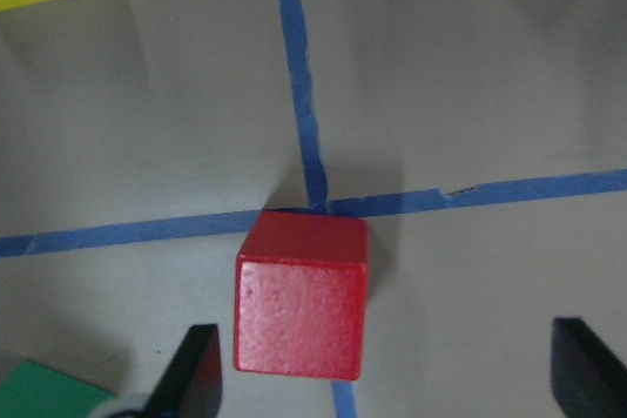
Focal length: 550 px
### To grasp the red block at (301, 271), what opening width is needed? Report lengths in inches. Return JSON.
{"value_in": 1.9}

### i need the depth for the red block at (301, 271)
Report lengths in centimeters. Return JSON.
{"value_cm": 20.2}

